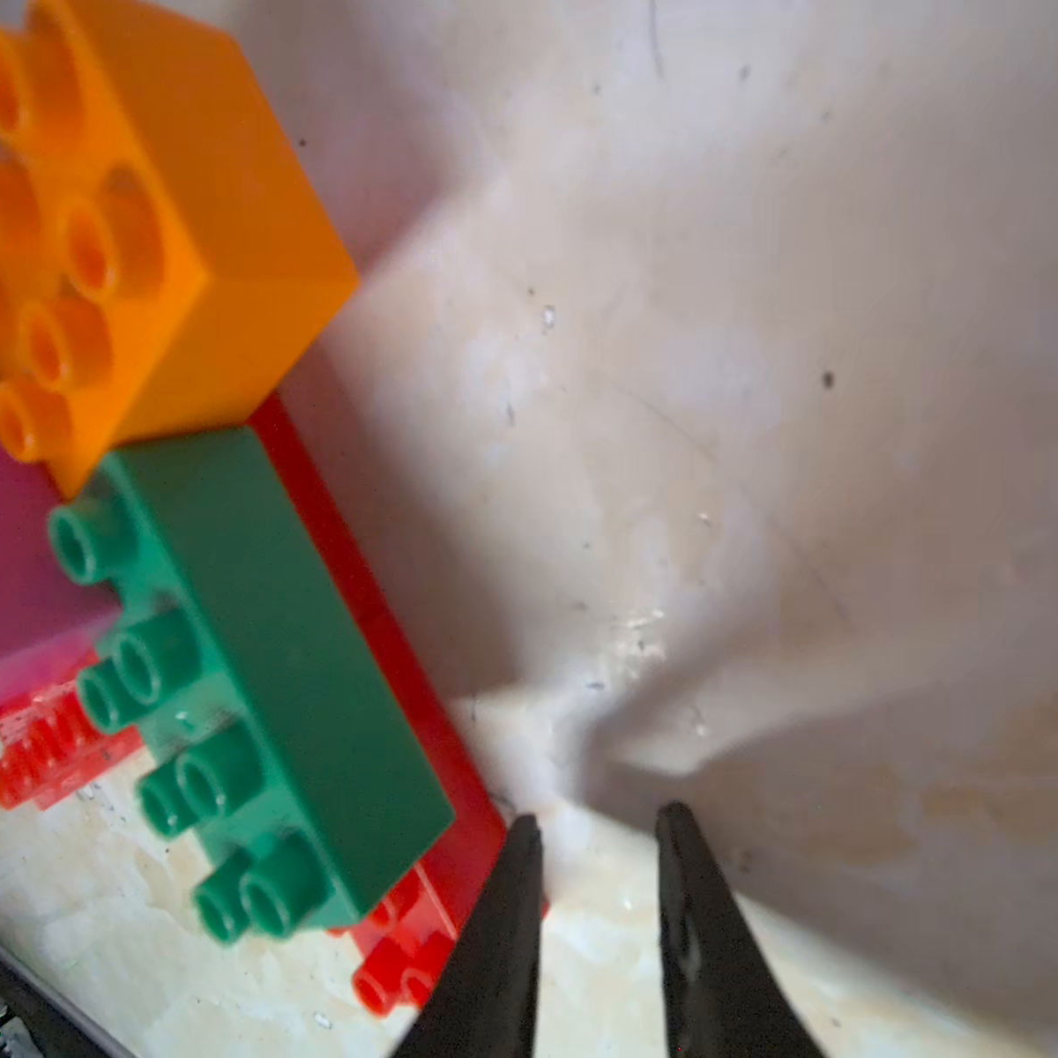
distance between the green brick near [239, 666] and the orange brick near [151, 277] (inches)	1.7
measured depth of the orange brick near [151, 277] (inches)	2.3
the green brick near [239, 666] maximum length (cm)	6.3
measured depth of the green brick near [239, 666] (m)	0.075
